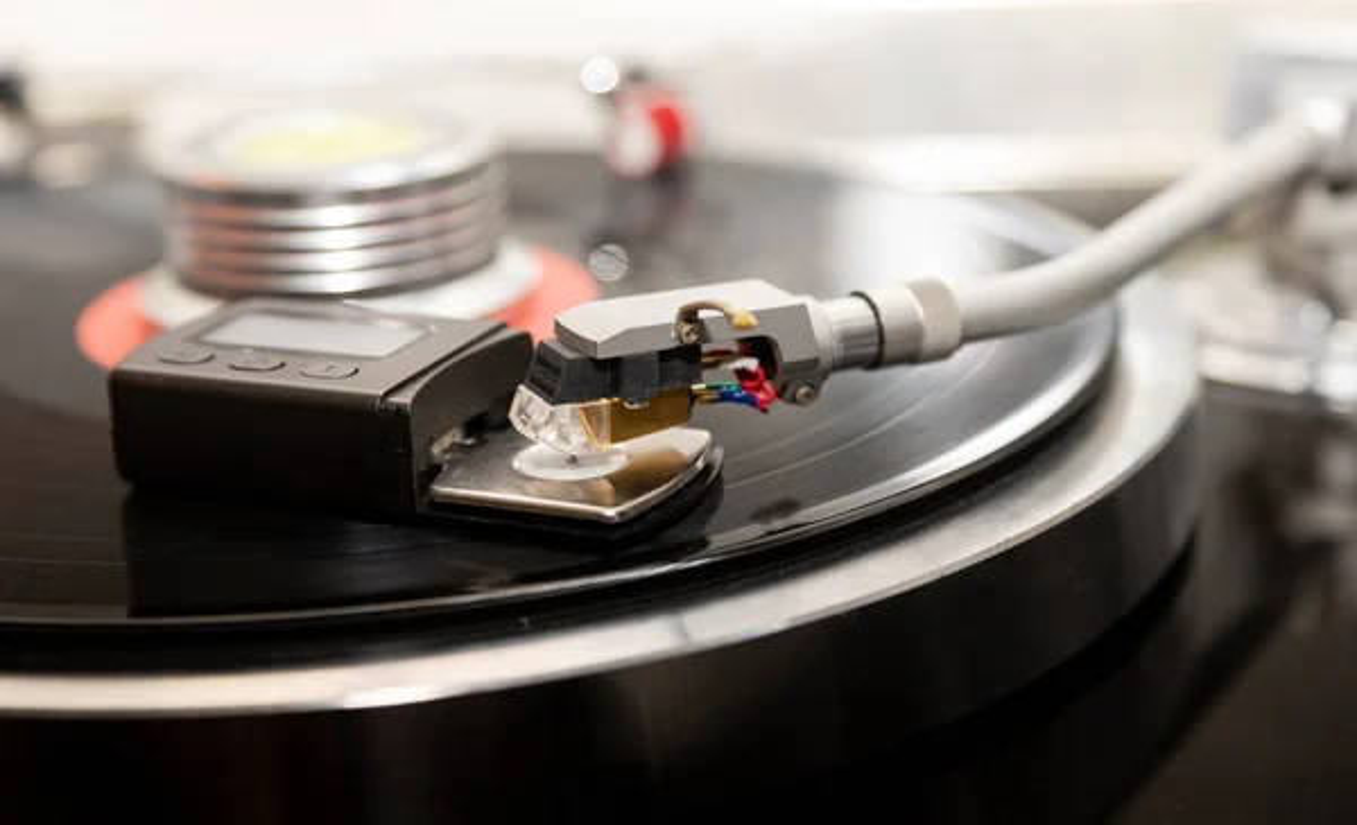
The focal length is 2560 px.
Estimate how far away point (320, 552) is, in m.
0.378
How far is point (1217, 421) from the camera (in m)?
0.512
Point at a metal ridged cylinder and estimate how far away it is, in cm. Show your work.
Location: (333, 202)
Endpoints: (170, 211), (505, 193)
Apparent size = sqrt((505 - 170)**2 + (211 - 193)**2) = 335 px
Physical size ~ 6.5 cm
Distance from the camera = focal length * physical size / apparent size = 2560 * 6.5 / 335 = 49.7 cm
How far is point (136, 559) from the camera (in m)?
0.378
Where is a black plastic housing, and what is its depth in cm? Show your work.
Location: (304, 410)
Endpoints: (114, 428), (512, 392)
Apparent size = sqrt((512 - 114)**2 + (428 - 392)**2) = 400 px
Physical size ~ 6.1 cm
Distance from the camera = focal length * physical size / apparent size = 2560 * 6.1 / 400 = 39.0 cm
